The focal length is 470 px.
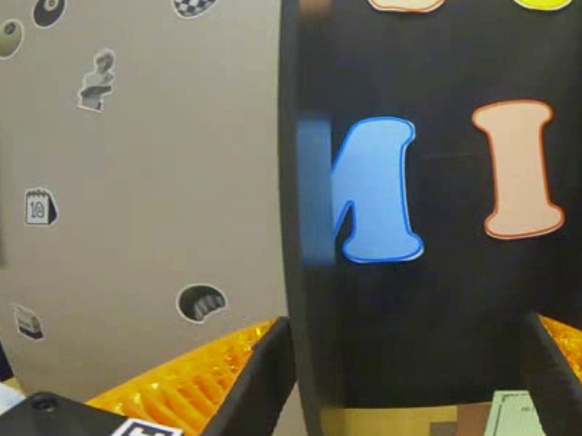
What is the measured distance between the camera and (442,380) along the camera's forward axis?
0.923 metres

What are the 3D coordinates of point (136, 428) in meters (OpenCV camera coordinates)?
(-0.036, 0.052, 0.086)

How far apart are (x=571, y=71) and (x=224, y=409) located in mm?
1000

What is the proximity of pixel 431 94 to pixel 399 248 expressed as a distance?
0.360 m

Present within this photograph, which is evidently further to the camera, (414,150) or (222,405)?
(414,150)

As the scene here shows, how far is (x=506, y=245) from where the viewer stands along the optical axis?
869mm

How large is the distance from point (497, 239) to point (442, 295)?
0.175 meters

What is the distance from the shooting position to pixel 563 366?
0.104 m

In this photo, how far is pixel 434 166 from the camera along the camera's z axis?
2.889 ft

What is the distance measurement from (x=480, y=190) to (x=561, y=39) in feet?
1.385

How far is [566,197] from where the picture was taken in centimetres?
83.0

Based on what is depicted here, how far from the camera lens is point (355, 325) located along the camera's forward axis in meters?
0.946

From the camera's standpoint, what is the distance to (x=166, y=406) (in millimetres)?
106

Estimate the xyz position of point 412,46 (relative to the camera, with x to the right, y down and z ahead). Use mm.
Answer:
(237, -390, 840)

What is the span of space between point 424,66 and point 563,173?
15.45 inches

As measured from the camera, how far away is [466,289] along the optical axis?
2.939 feet

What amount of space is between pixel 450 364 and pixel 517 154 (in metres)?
0.537

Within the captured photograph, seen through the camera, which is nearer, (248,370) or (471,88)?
(248,370)

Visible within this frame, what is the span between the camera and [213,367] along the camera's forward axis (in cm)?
12.7

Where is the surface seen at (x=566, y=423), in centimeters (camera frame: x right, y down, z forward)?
(6.4, 6.5, 9.3)
